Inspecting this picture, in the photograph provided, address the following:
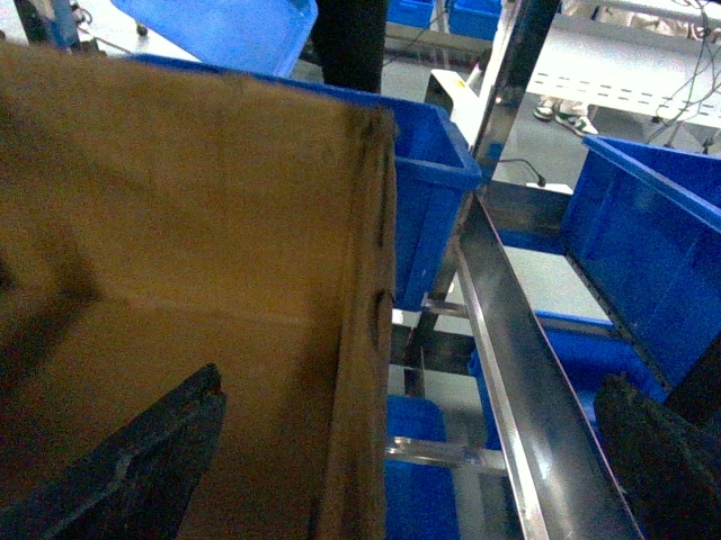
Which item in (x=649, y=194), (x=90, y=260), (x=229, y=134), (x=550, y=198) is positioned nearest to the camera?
(x=229, y=134)

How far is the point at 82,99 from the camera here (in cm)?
28.1

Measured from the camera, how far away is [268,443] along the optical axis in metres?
0.312

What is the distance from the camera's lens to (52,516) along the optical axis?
6.0 cm

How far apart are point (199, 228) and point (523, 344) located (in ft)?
1.053

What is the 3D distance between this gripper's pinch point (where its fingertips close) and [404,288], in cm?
39.9

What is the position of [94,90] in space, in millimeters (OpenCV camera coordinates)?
(-170, -119, 278)

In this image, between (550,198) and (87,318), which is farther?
(550,198)

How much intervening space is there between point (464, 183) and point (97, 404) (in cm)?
34.4

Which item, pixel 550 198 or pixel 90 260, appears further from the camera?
pixel 550 198

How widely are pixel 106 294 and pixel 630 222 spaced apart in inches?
24.03

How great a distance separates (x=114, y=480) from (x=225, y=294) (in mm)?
324

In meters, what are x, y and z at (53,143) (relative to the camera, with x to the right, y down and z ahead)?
(-0.210, -0.093, 0.300)

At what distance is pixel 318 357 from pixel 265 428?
0.071m

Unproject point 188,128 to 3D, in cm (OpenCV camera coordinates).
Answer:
(-11.5, -9.9, 28.8)

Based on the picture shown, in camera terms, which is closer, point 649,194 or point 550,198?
point 649,194

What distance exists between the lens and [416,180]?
41.5 cm

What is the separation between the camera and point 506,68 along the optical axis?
0.621 meters

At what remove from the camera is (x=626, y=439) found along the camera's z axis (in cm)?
8.6

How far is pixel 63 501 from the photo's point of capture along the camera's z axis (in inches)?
2.45

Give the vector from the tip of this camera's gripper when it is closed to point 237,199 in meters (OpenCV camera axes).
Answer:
(-0.101, -0.081, 0.216)

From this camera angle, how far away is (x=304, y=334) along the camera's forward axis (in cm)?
38.2

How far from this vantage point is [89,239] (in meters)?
0.353

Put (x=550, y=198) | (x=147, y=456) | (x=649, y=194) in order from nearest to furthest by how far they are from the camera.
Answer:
(x=147, y=456) → (x=649, y=194) → (x=550, y=198)

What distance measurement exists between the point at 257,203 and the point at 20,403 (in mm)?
218

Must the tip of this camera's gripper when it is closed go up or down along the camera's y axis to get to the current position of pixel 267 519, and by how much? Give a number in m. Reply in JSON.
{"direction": "down", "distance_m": 0.124}

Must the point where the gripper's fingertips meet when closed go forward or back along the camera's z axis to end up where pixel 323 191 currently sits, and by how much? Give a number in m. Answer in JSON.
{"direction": "forward", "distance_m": 0.206}
